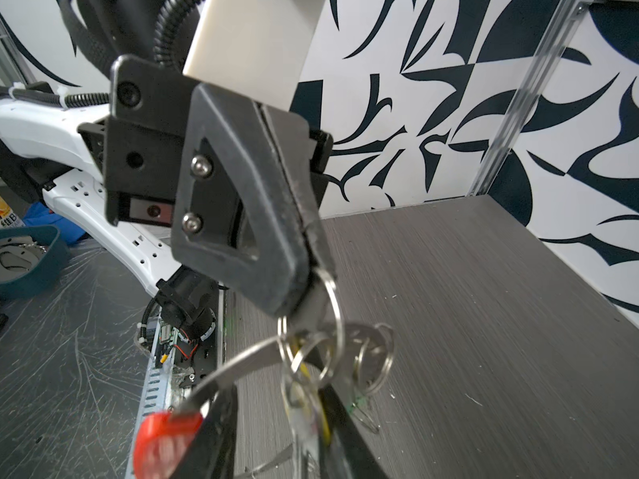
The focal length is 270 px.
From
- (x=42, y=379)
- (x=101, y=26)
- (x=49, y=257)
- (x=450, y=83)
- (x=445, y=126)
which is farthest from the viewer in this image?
(x=445, y=126)

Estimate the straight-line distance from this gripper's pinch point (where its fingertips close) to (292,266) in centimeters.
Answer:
5.9

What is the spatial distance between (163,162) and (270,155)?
5.4cm

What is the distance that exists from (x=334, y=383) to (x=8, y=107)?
420 mm

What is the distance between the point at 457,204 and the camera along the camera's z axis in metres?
0.770

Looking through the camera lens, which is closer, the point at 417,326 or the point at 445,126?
the point at 417,326

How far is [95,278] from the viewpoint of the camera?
1.729 feet

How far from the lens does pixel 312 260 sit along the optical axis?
0.204ft

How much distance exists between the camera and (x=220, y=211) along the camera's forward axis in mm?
102

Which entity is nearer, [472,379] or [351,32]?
[472,379]

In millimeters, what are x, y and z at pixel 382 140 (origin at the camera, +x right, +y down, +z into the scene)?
(147, -227, 693)

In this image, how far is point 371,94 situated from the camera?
2.006 feet

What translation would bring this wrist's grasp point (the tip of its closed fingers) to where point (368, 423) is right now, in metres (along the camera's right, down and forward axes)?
(0.084, 0.197, 0.307)

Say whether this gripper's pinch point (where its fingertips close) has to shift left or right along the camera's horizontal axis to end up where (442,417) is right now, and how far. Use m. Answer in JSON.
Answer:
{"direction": "right", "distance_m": 0.189}

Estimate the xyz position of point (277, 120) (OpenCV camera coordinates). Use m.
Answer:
(-0.016, -0.041, 0.098)

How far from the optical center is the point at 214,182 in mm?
96

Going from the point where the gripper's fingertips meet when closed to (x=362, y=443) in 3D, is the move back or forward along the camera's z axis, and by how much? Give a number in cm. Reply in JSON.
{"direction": "back", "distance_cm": 2.5}

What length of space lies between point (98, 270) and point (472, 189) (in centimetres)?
101.1

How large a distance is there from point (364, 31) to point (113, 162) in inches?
22.66

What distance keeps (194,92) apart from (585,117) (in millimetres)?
786

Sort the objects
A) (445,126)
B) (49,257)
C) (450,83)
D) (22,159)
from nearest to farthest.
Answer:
(22,159) → (49,257) → (450,83) → (445,126)

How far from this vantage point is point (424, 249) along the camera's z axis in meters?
0.650

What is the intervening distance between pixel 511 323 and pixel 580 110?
42.7 centimetres

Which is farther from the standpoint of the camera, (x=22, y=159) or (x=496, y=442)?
(x=496, y=442)

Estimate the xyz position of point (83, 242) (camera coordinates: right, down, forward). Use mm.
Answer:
(-595, 7, 595)

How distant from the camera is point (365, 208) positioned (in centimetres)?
82.4

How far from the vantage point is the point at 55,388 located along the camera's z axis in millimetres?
378
